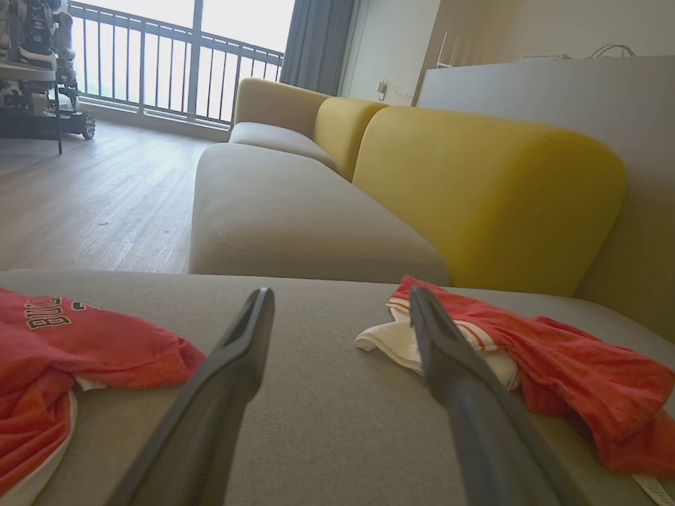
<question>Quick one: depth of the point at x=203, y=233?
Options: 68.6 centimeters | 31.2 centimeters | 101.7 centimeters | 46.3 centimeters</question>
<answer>68.6 centimeters</answer>
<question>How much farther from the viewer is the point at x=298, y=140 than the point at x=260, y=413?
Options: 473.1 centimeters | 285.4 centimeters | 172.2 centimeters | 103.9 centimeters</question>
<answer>172.2 centimeters</answer>
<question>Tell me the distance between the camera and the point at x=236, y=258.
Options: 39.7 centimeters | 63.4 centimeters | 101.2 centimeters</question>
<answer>63.4 centimeters</answer>
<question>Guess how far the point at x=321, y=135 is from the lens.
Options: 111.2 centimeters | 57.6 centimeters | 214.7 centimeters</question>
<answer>214.7 centimeters</answer>
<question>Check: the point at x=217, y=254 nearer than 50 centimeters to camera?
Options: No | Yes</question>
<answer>No</answer>
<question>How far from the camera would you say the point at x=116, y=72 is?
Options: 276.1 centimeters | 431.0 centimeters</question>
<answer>276.1 centimeters</answer>
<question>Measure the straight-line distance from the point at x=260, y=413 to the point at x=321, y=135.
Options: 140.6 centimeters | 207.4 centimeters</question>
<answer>207.4 centimeters</answer>
